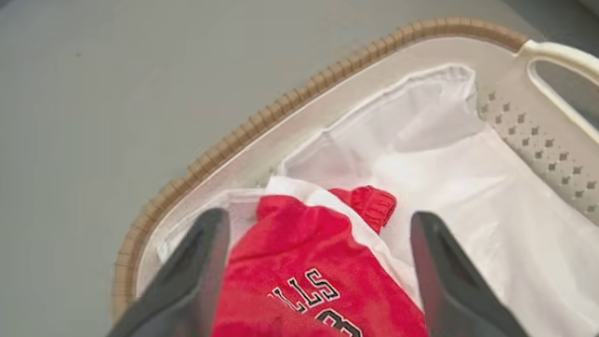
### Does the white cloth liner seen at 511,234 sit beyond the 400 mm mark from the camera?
no

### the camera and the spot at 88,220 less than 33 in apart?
yes

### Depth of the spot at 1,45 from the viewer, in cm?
It's 50.8 cm away.

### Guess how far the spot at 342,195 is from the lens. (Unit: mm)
334 mm from the camera.

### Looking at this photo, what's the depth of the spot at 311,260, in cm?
It's 29.5 cm away.

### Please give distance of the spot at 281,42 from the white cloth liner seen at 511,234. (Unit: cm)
I'd say 29.8 cm.

